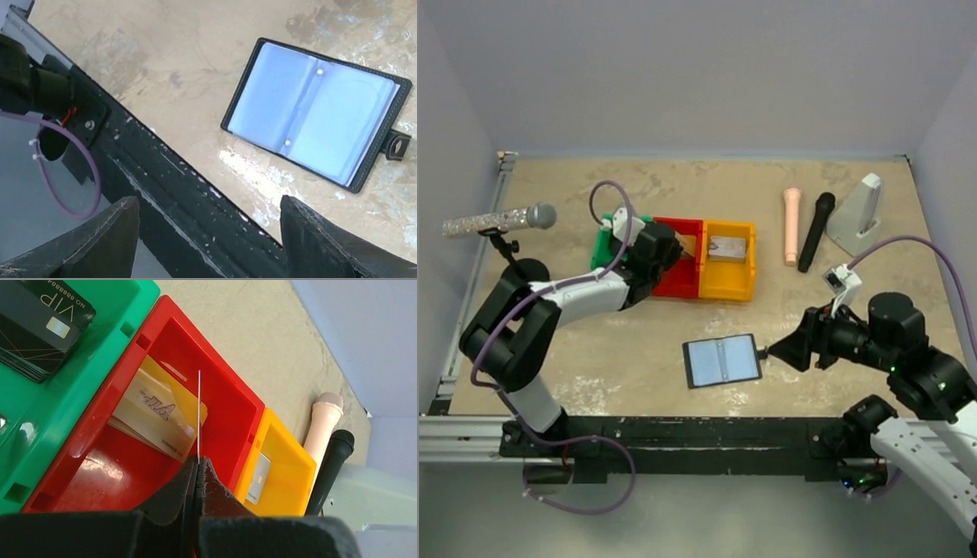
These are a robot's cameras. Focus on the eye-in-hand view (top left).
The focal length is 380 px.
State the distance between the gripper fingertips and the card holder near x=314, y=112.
about 22.5 centimetres

